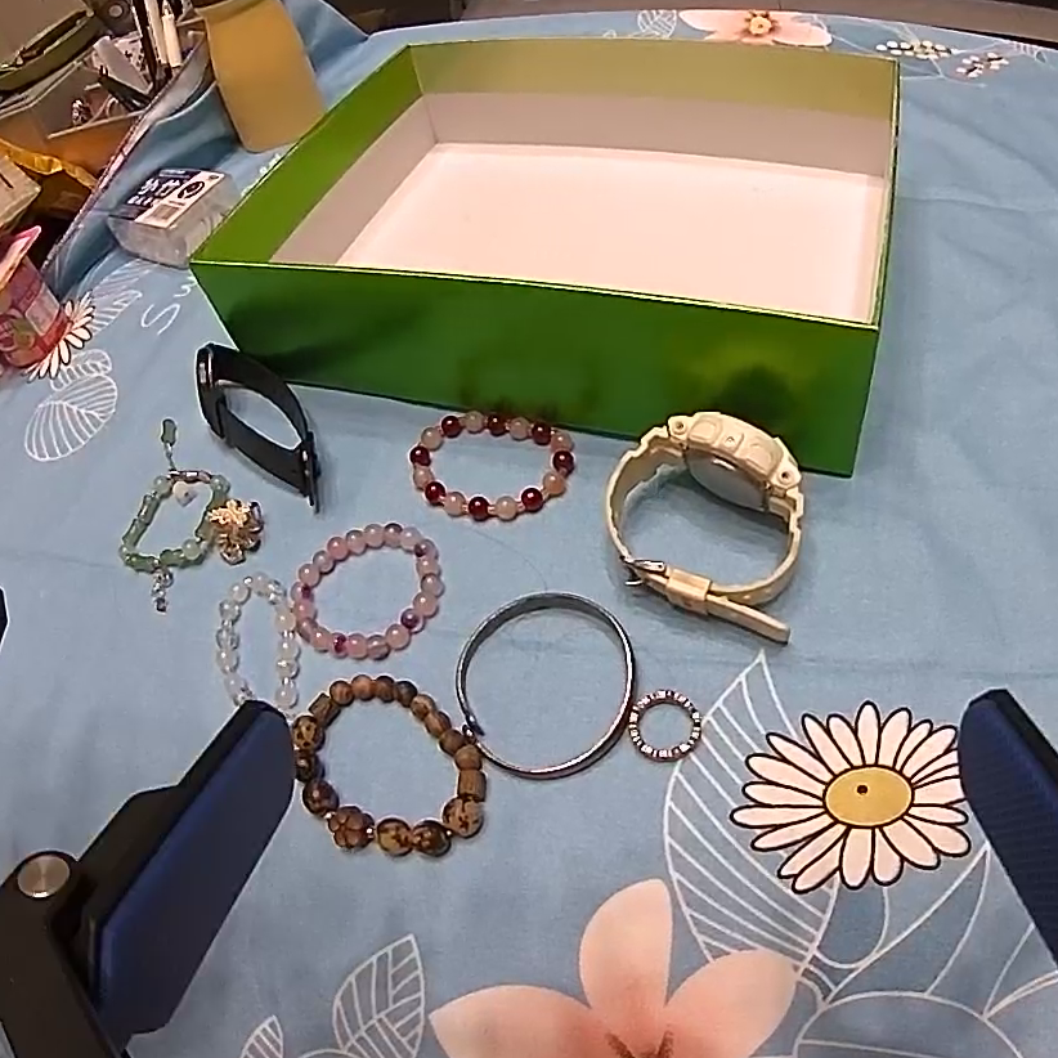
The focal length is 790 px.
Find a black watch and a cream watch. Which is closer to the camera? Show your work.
Black watch: pixel (218, 367), depth ≈ 32.6 cm
Cream watch: pixel (718, 448), depth ≈ 24.9 cm
Comparison: 24.9 < 32.6
Closer to the camera: cream watch
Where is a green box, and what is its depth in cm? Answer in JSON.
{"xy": [660, 164], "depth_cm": 41.2}
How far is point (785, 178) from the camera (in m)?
0.395
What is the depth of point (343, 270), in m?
0.268
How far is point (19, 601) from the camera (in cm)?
28.4
